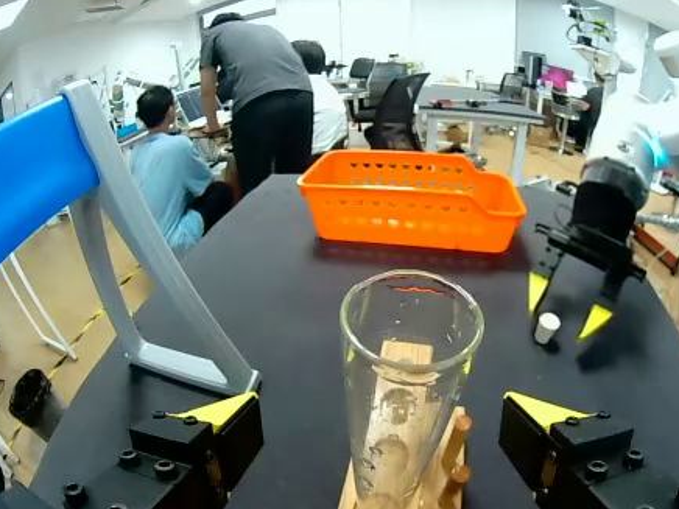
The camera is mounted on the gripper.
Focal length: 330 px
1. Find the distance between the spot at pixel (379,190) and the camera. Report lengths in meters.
0.387 m
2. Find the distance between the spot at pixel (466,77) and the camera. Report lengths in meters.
3.041 m
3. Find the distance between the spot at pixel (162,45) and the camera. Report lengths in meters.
4.187 m
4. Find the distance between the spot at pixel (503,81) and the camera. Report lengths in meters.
3.666 m
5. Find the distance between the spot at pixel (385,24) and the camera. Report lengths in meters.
4.059 m
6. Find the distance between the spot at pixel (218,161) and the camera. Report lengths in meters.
2.677 m
